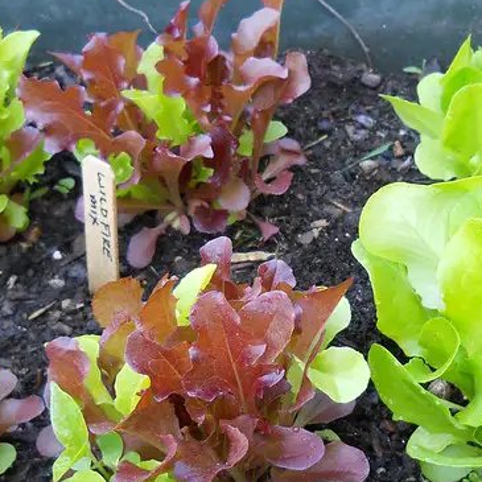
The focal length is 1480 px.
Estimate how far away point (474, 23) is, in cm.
100.6
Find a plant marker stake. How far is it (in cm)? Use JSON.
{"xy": [99, 222], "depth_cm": 82.4}
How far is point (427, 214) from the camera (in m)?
0.726
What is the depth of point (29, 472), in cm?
78.6
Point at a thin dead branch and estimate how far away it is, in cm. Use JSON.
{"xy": [340, 19], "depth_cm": 101.2}
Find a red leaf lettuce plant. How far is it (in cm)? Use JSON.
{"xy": [201, 412], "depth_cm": 69.3}
